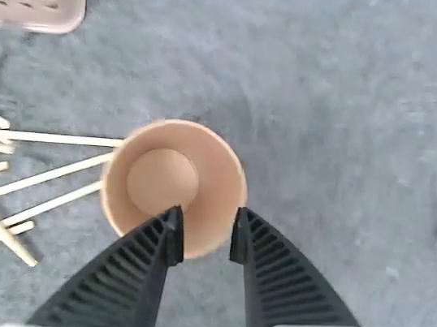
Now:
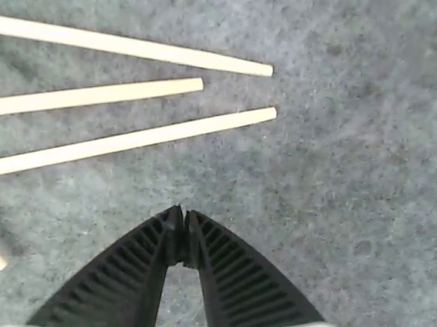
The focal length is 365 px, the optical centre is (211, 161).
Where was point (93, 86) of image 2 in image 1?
[79, 161]
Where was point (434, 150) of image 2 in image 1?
[258, 159]
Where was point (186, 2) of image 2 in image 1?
[118, 114]
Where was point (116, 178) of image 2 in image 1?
[97, 204]
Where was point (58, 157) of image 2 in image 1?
[67, 199]
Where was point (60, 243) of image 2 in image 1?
[74, 243]
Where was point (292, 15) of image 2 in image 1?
[170, 109]
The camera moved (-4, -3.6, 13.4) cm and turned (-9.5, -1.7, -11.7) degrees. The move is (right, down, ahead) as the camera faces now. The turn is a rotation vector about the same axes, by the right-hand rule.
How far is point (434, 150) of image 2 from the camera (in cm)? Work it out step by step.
In image 1: (258, 159)
Lens distortion: small
Corrected for the turn = (258, 159) rotated by (9.5, 1.7, 11.7) degrees = (275, 109)
Shift in x = 275 - 434 = -159 px
Pixels from centre = 275 - 211 = 64 px
Depth = (focal length * move right - pixels from centre * move ahead) / shift = (365 * (-4) - 64 * 13.4) / (-159) = (-1460 - 857.6) / (-159) = -2317.6 / (-159) = 14.6 cm
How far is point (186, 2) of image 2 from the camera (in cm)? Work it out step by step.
In image 1: (118, 114)
Lens distortion: small
Corrected for the turn = (118, 114) rotated by (9.5, 1.7, 11.7) degrees = (144, 34)
Shift in x = 144 - 186 = -42 px
Pixels from centre = 144 - 211 = -67 px
Depth = (focal length * move right - pixels from centre * move ahead) / shift = (365 * (-4) - (-67) * 13.4) / (-42) = (-1460 - (-897.8)) / (-42) = -562.2 / (-42) = 13.4 cm
